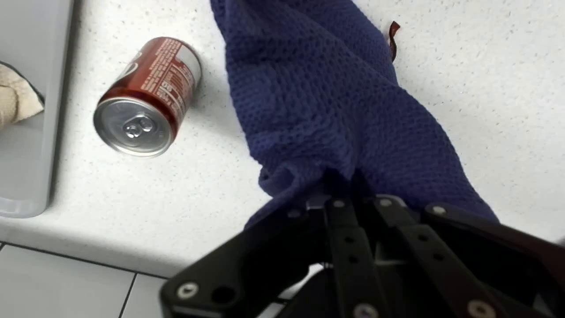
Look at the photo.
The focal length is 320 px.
<question>How about the red soda can near x=154, y=88, does it exceed 100 millimeters across?</question>
<answer>no</answer>
<question>The dark blue waffle-weave towel near x=308, y=88 vs the red soda can near x=154, y=88, which is nearer the lens? Tell me briefly.</question>
<answer>The dark blue waffle-weave towel is in front.</answer>
